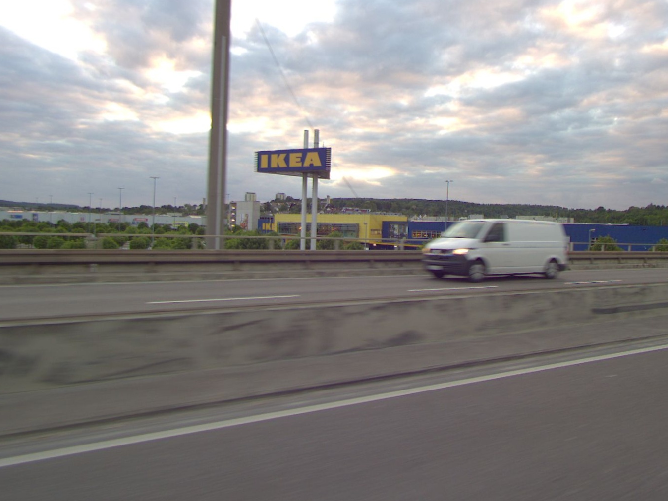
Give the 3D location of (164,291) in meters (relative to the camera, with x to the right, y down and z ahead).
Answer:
(-3.65, 0.85, 10.73)

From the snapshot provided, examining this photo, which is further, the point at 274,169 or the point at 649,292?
the point at 274,169

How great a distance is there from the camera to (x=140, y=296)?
10.1 meters

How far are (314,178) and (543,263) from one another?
192 ft

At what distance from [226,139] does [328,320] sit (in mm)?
15285

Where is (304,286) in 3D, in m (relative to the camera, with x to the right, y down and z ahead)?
(-0.74, 0.86, 12.38)

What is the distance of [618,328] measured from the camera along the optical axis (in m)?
7.64

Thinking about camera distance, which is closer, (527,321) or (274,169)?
(527,321)

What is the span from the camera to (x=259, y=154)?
245 feet

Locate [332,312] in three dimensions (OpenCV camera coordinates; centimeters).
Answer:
(-2, 69, 574)

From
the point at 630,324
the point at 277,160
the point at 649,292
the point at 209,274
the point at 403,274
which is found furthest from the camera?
the point at 277,160

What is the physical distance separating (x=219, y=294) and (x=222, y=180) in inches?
393

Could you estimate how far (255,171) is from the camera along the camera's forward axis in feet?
246

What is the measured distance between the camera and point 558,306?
763 cm

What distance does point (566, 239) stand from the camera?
53.4 feet

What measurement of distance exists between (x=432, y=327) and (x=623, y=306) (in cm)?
431

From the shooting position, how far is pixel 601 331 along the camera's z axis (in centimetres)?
742

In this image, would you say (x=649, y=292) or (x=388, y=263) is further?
(x=388, y=263)

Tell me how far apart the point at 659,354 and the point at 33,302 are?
9941 mm

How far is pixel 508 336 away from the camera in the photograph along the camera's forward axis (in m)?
6.77

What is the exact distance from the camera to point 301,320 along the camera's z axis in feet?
18.0

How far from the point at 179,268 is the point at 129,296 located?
167 inches

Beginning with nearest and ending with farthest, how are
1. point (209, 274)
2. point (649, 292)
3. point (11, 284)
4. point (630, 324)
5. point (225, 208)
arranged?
point (630, 324), point (649, 292), point (11, 284), point (209, 274), point (225, 208)
